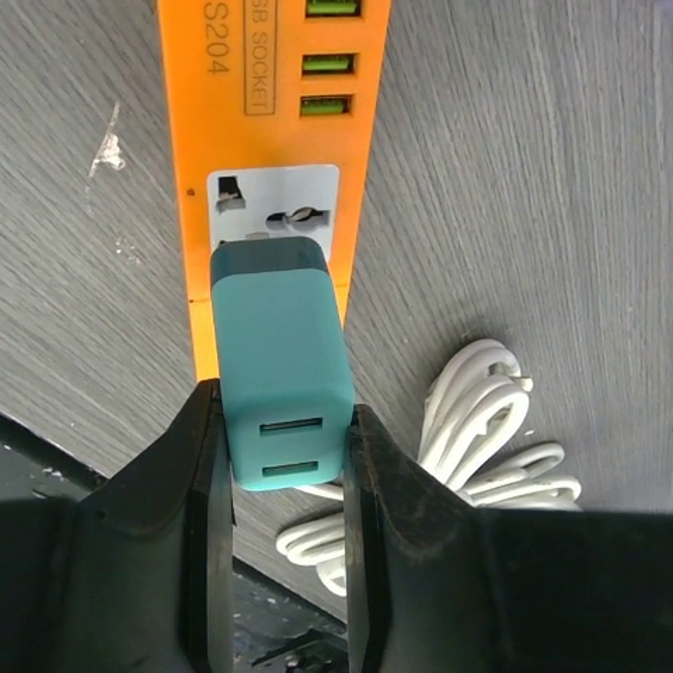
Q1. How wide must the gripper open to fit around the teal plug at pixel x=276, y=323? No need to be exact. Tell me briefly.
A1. 1in or so.

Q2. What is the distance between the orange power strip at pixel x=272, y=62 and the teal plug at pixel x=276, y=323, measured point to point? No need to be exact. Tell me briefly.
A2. I get 2in.

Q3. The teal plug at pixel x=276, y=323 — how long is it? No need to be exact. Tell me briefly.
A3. It's about 2in long.

